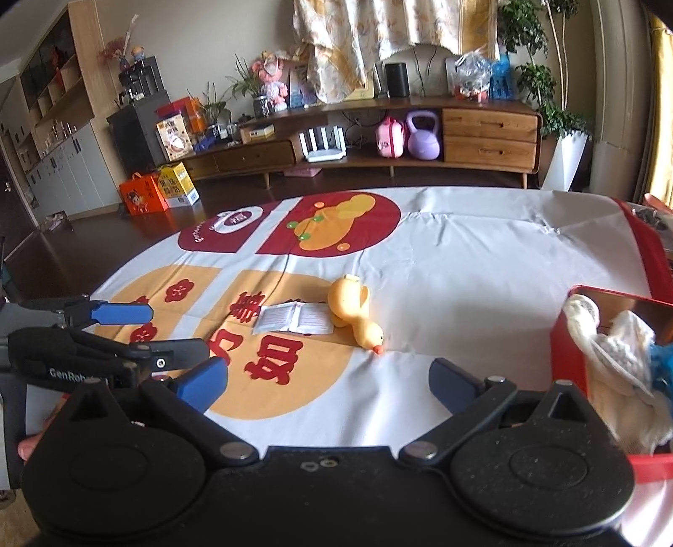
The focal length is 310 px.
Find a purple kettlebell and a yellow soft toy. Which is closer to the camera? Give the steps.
Purple kettlebell: pixel (424, 145), depth ~ 140.6 cm
Yellow soft toy: pixel (347, 297), depth ~ 33.2 cm
Depths: 33.2 < 140.6
Closer to the camera: yellow soft toy
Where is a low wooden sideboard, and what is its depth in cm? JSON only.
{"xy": [494, 135], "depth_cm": 123.4}
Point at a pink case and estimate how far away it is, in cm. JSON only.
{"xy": [391, 134], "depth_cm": 143.6}
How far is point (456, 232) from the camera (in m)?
0.432
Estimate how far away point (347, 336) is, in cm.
32.6
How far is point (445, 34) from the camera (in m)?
1.091
